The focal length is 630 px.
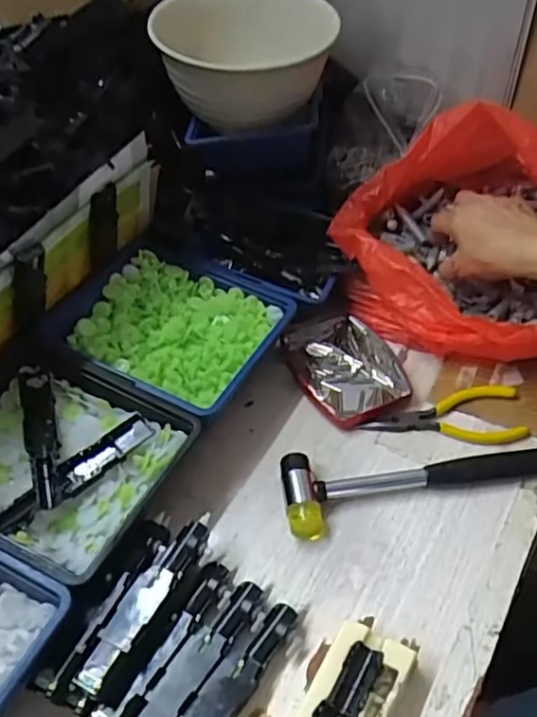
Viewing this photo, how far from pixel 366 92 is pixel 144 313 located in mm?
312

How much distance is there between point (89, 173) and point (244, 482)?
25.4cm

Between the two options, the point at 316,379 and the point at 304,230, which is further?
the point at 304,230

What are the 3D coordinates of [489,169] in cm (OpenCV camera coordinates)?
(21.1, -18.0, 62.4)

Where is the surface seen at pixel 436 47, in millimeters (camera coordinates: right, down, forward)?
(179, -329, 705)

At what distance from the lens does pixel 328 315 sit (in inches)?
22.83

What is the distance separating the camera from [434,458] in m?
0.472

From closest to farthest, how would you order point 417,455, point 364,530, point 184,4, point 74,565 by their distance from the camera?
point 74,565 < point 364,530 < point 417,455 < point 184,4

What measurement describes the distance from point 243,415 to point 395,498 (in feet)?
0.479

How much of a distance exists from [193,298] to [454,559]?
0.964 ft

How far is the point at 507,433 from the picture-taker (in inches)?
18.77

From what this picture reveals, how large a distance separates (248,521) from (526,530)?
0.193 metres

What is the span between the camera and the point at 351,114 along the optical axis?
63.0cm

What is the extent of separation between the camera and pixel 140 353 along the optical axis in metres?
0.510

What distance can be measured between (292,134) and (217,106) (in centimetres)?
7.1

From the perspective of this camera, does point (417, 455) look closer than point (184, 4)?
Yes

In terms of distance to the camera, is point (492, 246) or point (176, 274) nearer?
point (492, 246)

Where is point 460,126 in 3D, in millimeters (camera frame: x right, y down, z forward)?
(167, -200, 570)

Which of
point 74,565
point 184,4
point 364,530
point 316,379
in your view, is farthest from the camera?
point 184,4

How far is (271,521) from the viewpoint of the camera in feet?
1.462

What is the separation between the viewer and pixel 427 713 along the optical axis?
1.136 ft

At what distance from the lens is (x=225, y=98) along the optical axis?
0.566m

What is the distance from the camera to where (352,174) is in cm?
65.5
